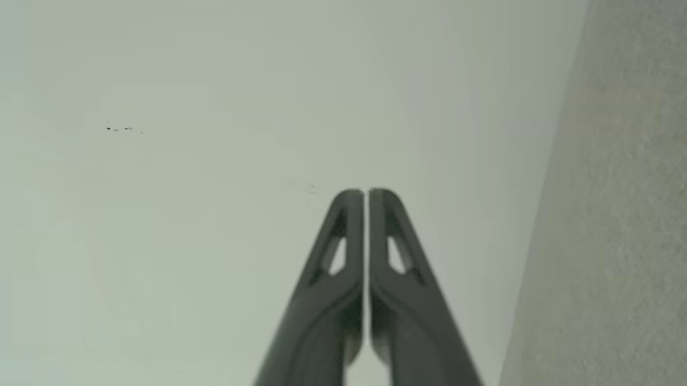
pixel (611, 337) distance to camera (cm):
28.0
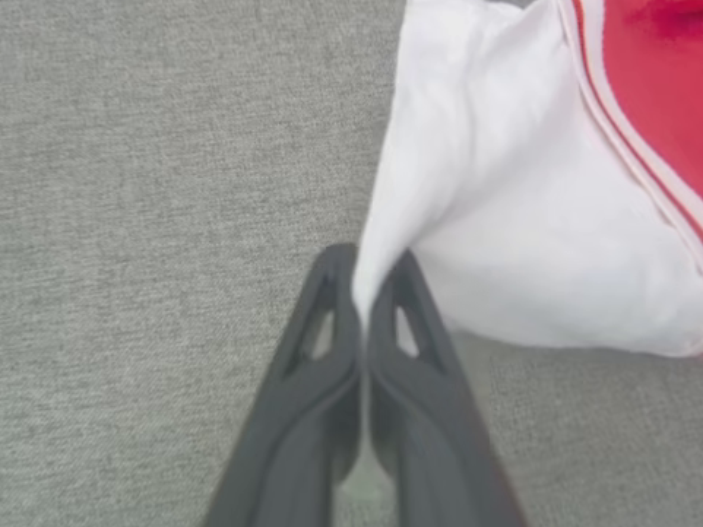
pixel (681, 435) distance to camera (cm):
20.7
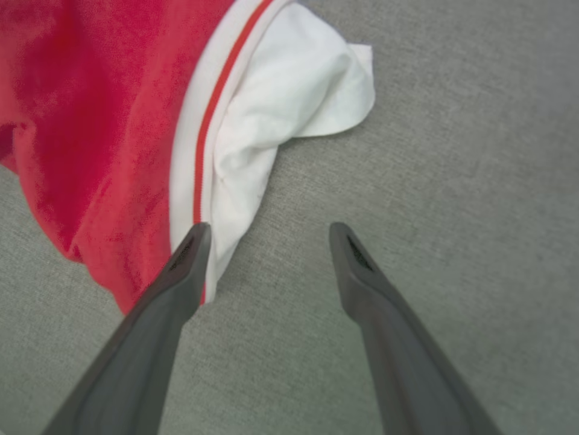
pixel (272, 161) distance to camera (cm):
13.3
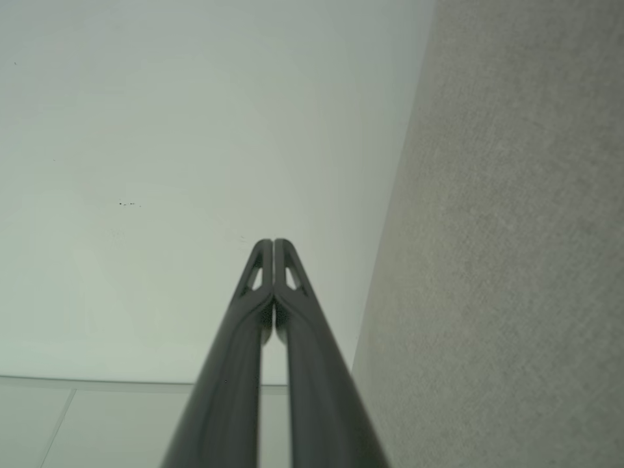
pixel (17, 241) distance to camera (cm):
57.5
